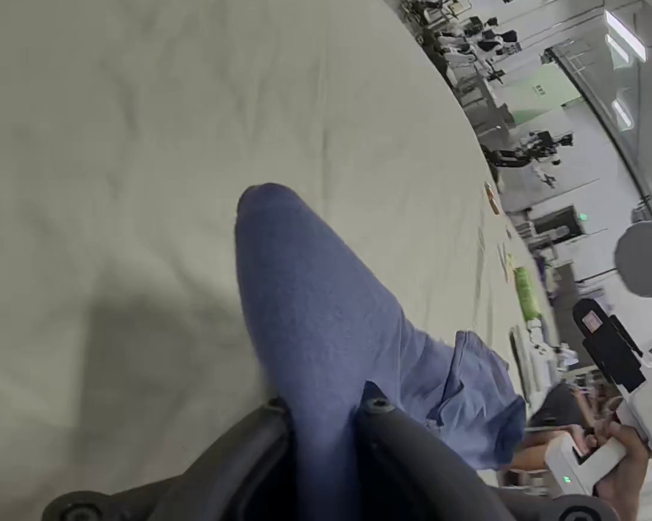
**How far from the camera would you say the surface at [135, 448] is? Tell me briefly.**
Close to 0.109 meters.

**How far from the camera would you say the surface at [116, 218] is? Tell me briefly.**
Close to 0.128 meters.

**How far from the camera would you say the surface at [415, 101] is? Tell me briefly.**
Close to 0.583 meters.

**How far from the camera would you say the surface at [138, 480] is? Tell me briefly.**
Close to 0.104 meters.

